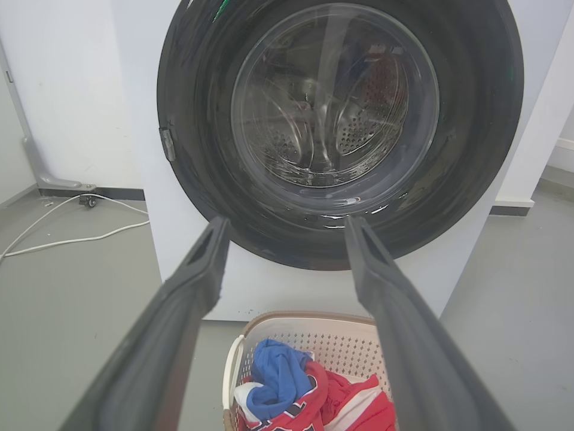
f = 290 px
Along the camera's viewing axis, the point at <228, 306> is 64.2 centimetres out.
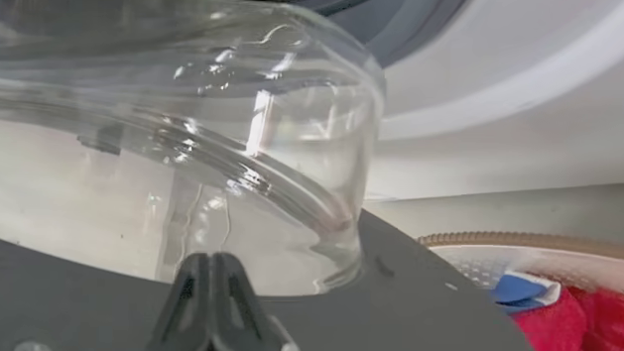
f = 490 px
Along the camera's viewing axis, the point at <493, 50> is 32.0 centimetres out.
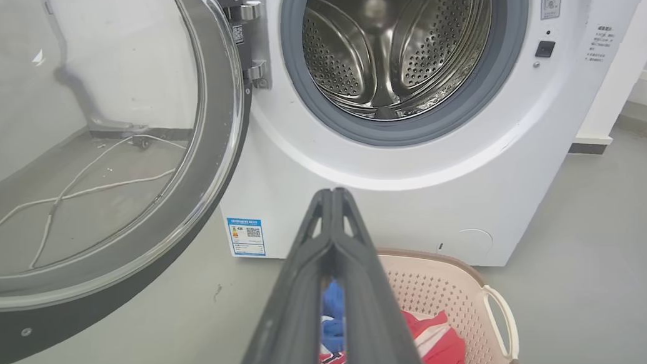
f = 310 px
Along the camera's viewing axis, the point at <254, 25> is 42.7 centimetres out.
